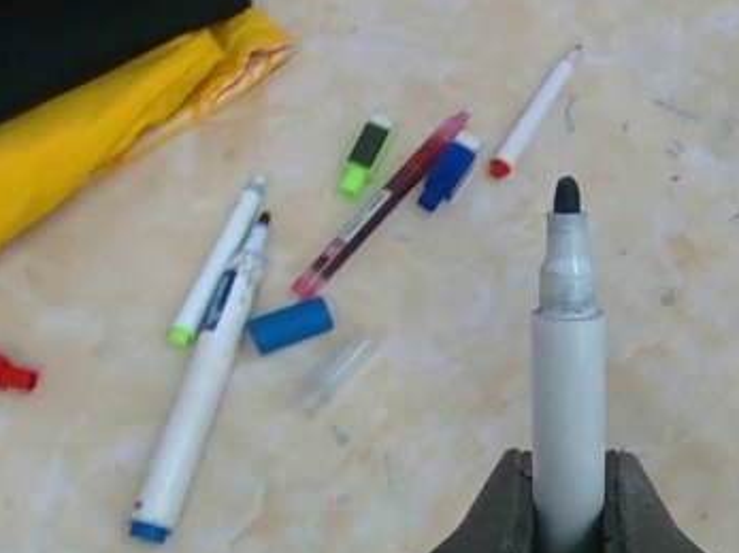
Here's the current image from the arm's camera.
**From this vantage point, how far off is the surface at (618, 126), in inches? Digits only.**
17.1

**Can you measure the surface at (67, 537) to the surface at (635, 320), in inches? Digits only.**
9.4

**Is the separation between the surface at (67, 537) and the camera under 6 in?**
No.

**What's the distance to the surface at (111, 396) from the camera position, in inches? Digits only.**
14.8

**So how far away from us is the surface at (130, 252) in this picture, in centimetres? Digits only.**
40.3

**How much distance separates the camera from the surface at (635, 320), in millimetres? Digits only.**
391

